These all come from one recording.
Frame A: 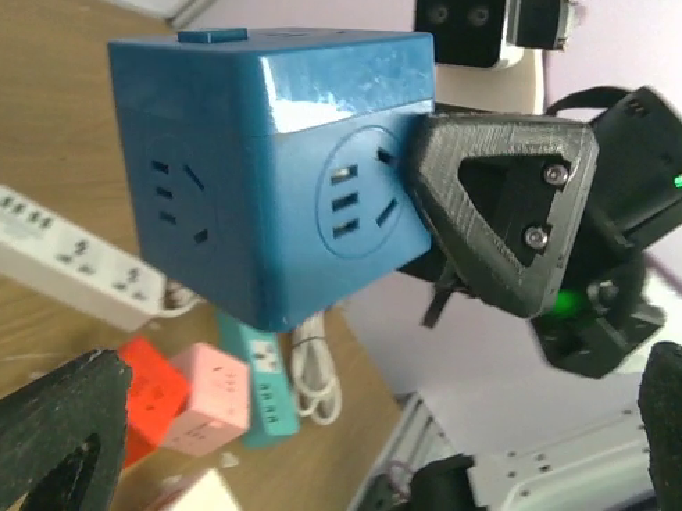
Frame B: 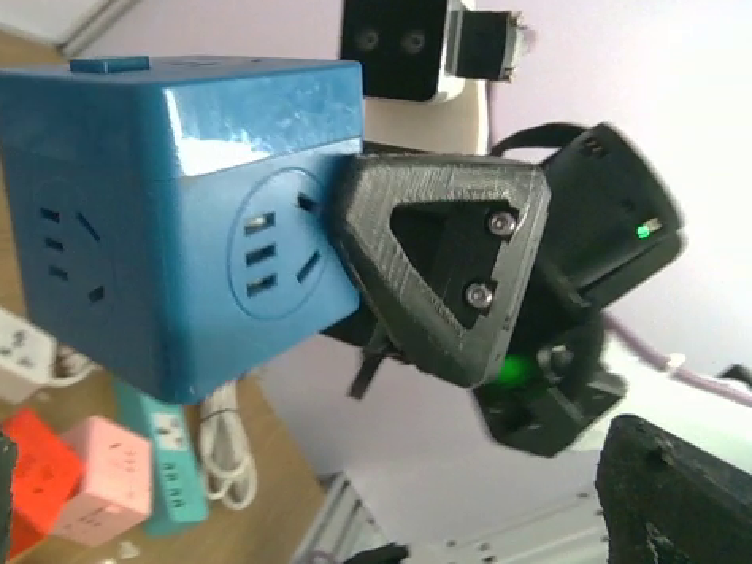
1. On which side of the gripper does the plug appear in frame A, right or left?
Left.
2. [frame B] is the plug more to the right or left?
Left.
